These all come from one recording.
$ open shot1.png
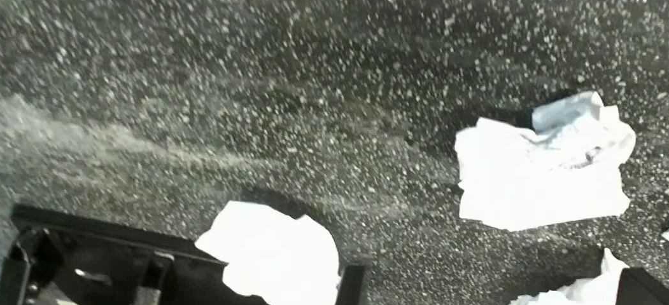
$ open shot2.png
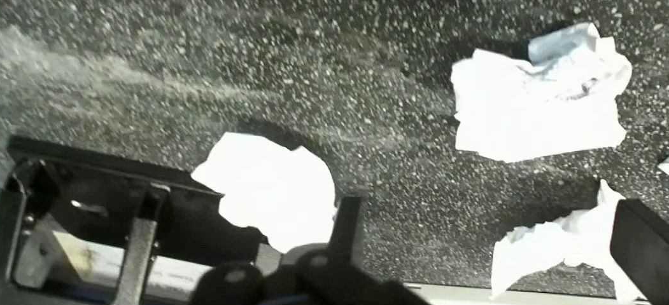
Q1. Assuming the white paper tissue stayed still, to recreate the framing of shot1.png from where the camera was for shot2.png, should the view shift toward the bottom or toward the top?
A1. toward the top

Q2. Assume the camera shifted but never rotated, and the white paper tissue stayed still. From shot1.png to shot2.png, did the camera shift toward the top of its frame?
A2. no

